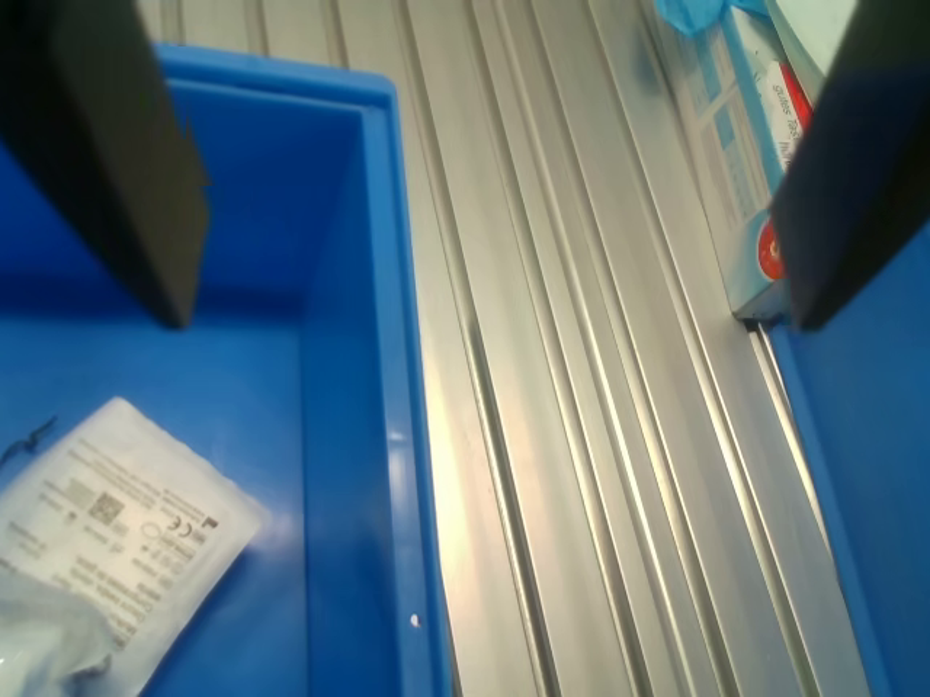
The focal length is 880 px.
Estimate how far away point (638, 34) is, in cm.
55.1
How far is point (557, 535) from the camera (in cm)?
37.7
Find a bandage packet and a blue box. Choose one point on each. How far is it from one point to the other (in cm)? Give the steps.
Bandage packet: pixel (121, 519), depth ≈ 28.9 cm
Blue box: pixel (292, 381), depth ≈ 36.5 cm
Offset across the image ≈ 5.7 cm
Depth offset = 36.5 - 28.9 = 7.6 cm
Distance = sqrt(offset across the image^2 + depth offset^2) = sqrt(5.7^2 + 7.6^2) = 9.5 cm
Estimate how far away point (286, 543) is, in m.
0.33
